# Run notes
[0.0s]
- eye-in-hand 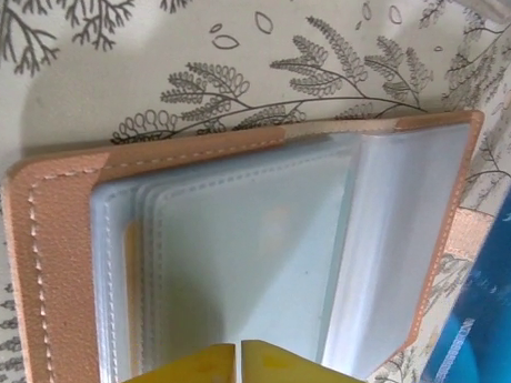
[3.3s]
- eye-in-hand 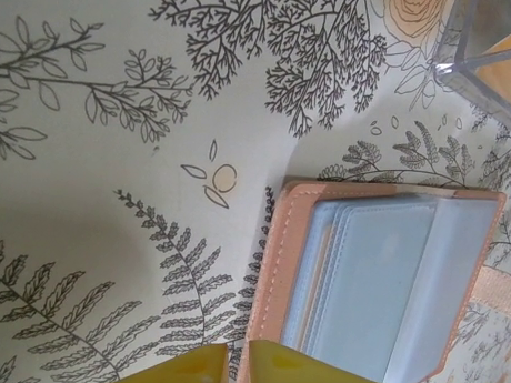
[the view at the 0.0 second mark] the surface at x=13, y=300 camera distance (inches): 2.8
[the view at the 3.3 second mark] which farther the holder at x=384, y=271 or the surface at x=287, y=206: holder at x=384, y=271
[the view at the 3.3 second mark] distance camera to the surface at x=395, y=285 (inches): 6.4
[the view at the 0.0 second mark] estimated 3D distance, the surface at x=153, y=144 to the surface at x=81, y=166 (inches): 0.5
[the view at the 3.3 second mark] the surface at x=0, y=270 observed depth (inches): 3.1
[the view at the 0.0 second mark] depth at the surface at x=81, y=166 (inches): 2.6
